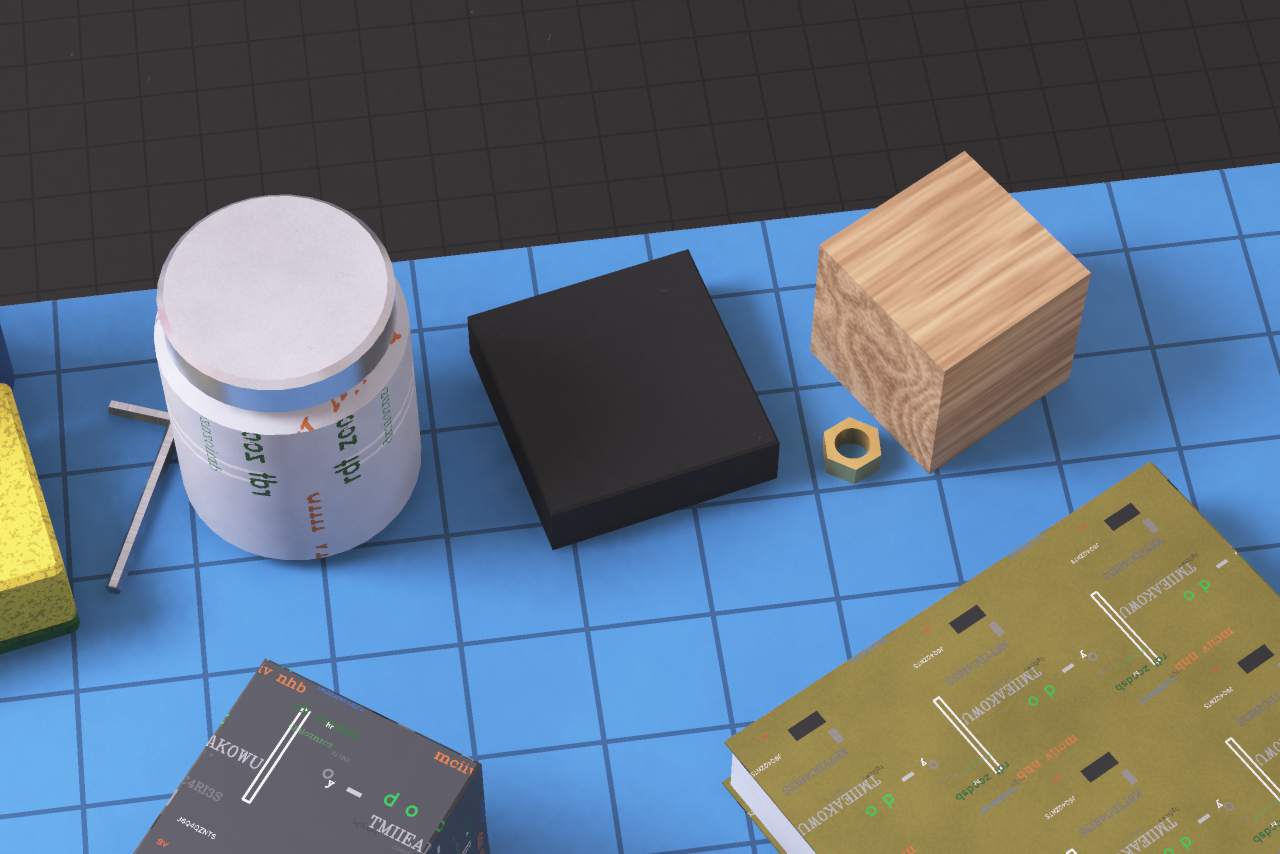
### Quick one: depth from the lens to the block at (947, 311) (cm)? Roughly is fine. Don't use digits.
ninety-five centimetres

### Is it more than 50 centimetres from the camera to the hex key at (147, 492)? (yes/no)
yes

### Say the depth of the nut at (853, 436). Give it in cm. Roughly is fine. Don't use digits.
ninety-nine centimetres

